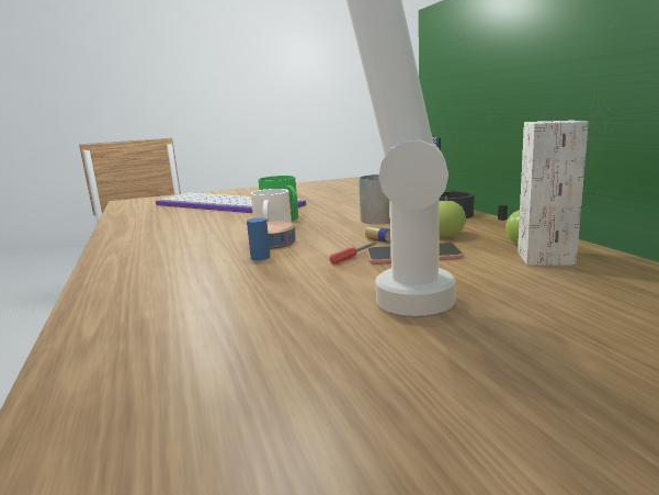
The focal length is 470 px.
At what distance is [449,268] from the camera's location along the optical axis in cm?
72.7

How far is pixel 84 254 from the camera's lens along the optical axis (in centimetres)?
94.3

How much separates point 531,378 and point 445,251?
377mm

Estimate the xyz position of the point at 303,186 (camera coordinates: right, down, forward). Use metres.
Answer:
(-0.086, -0.210, 1.627)

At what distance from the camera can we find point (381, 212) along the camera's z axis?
1.022m

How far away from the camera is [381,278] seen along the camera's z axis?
604mm

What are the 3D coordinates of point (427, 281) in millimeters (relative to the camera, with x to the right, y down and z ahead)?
(121, 42, 573)

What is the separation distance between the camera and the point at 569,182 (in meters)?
0.669

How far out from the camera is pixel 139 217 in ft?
4.106

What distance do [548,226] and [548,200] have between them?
4.1 cm

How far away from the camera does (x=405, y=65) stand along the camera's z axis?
51.0 cm

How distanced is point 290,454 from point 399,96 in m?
0.372

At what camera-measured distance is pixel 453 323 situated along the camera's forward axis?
1.782 ft

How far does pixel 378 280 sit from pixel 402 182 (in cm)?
13.6

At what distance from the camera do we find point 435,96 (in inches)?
66.35

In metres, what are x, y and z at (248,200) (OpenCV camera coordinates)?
(-0.218, -0.129, 1.316)

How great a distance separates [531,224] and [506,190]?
2.461 ft
